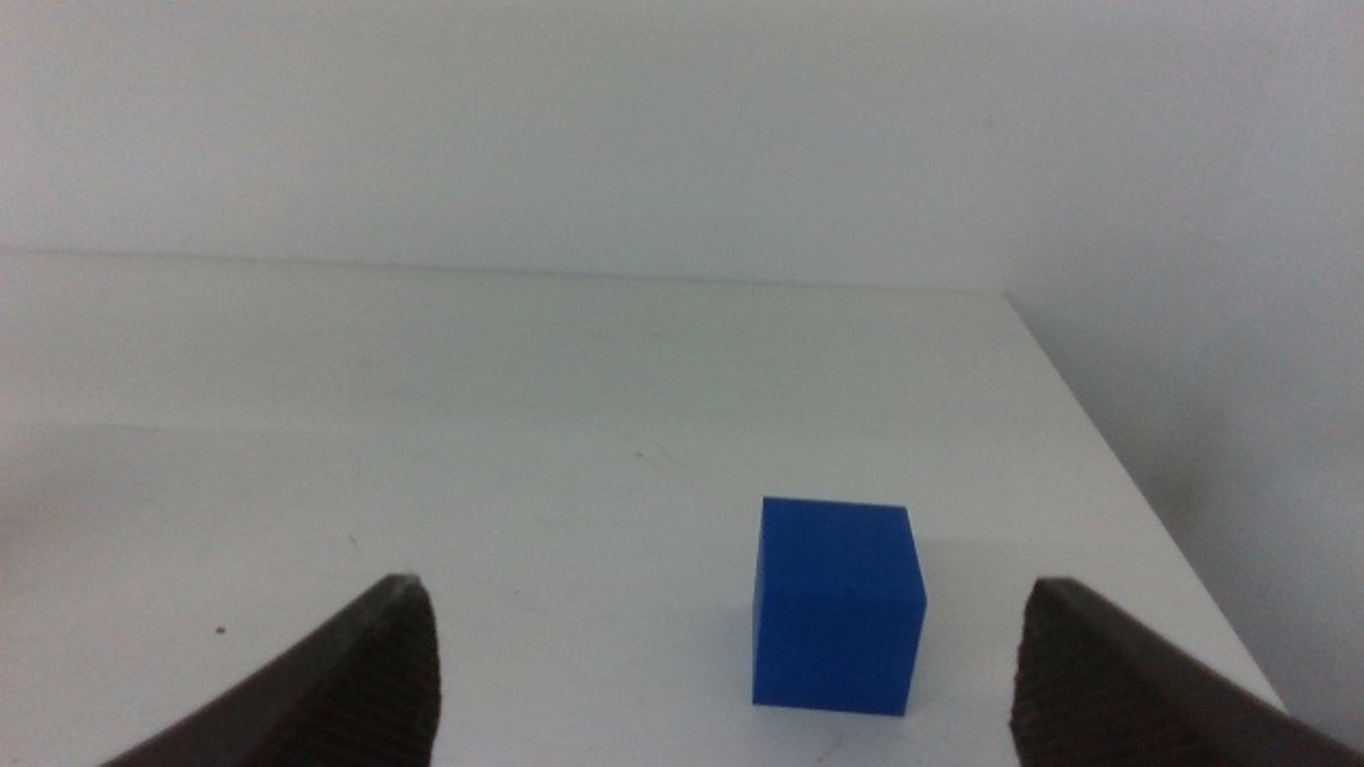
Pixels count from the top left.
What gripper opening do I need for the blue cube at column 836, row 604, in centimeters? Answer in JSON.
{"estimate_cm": 5.0}
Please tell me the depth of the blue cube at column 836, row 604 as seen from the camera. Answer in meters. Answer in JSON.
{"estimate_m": 0.288}
